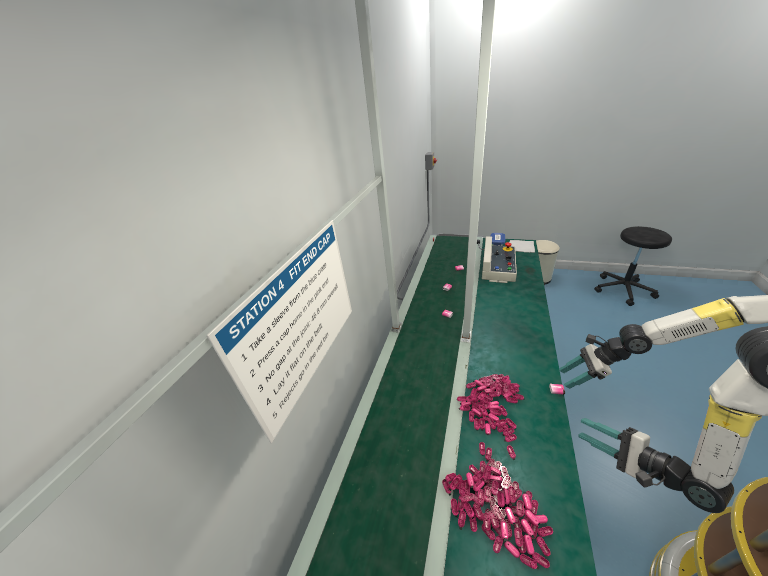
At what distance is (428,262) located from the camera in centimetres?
207.2

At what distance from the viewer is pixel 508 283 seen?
5.851 feet

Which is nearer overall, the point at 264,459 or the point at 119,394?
the point at 119,394

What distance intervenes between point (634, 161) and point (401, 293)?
2.19 meters

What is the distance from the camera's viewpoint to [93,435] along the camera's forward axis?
0.34m

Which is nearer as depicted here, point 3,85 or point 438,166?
point 3,85

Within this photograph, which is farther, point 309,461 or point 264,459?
point 309,461

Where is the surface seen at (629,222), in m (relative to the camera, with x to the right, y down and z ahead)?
(2.207, -0.589, 2.730)

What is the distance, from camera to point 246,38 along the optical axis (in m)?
0.71

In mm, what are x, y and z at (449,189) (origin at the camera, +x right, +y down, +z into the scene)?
(657, -988, 3044)

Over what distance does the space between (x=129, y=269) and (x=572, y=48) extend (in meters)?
3.00

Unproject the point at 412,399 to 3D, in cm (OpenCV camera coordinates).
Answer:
(11.4, 44.6, 121.4)

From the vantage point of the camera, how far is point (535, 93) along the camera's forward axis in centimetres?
241.3

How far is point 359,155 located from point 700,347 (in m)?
2.71

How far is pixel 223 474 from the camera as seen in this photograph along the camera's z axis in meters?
0.77

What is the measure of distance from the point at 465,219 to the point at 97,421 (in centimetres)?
312.5

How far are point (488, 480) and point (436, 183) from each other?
2.68m

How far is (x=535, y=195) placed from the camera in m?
2.84

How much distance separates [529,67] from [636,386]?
7.946 feet

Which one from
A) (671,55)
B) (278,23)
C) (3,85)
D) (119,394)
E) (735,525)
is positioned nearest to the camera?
(3,85)

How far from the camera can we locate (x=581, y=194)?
8.918ft

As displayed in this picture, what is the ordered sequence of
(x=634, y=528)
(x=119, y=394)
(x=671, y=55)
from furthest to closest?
(x=671, y=55)
(x=634, y=528)
(x=119, y=394)

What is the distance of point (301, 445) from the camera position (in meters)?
1.12
